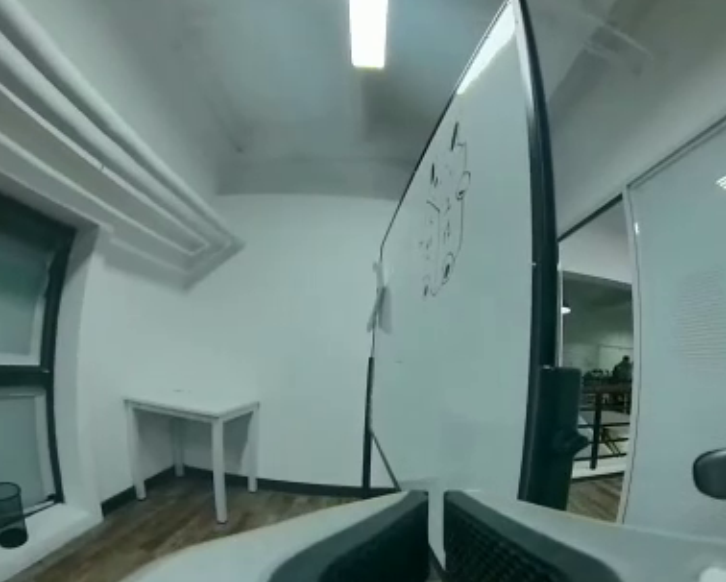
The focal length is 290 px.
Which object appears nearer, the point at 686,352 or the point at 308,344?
the point at 686,352

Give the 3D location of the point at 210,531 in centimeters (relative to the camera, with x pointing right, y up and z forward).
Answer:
(-106.5, -142.2, 141.8)

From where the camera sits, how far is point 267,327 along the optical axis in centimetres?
240.5

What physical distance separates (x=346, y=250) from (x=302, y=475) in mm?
1888

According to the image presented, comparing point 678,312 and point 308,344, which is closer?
point 678,312

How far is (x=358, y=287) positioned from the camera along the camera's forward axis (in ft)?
7.933

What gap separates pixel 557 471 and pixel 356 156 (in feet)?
9.972

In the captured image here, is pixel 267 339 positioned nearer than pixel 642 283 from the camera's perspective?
No

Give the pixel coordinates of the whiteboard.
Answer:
(463,310)

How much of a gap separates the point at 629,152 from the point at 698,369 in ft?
5.152

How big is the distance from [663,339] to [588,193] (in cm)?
140.2

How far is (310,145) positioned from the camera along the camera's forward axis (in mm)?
2899

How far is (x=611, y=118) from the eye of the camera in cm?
164.3

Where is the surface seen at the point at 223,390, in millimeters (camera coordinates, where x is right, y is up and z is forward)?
(-1189, -779, 2309)

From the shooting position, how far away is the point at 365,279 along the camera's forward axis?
2428mm

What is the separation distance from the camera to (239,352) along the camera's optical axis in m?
2.377

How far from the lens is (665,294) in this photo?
1.054 m

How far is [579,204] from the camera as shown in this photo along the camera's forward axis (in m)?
2.021
